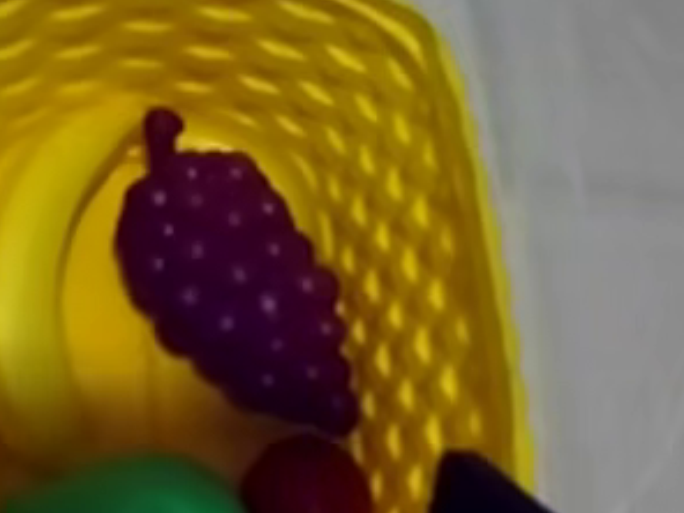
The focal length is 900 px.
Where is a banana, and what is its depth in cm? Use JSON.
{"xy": [17, 343], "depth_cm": 28.9}
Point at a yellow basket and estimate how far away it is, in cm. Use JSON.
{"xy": [199, 21], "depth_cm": 29.4}
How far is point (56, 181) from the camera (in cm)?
31.0
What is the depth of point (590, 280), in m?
0.368
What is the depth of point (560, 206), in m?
0.377
